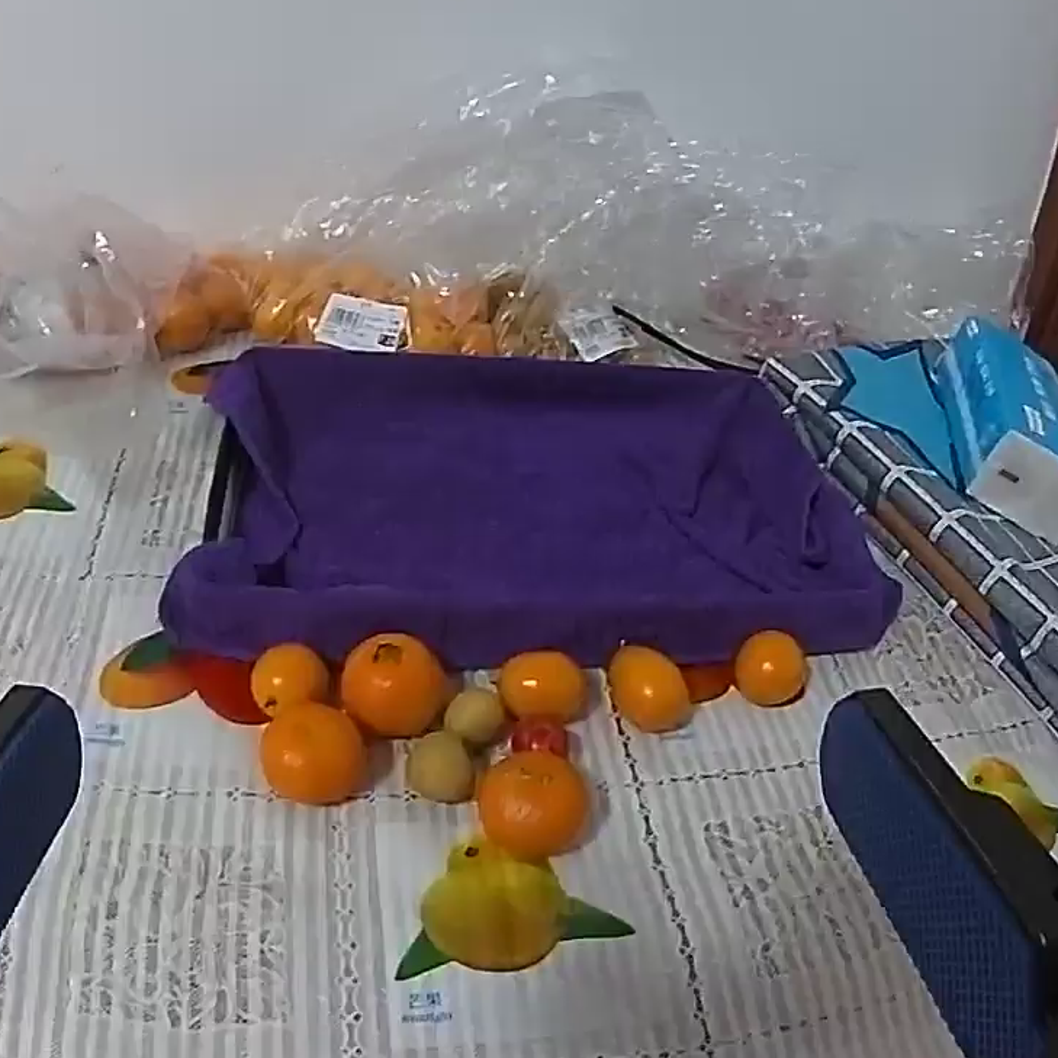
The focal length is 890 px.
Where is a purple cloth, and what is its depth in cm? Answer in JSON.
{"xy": [495, 510], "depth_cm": 47.9}
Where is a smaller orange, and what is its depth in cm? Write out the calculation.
Location: (536, 679)
Edges: (497, 686), (585, 686)
Span in pixels = 585 − 497 = 88 px
Actual span ≈ 3.7 cm
Depth = focal length × actual span / span in pixels = 890 × 3.7 / 88 = 37.4 cm
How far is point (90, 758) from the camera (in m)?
0.327
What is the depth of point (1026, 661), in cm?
38.5
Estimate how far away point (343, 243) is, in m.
0.625
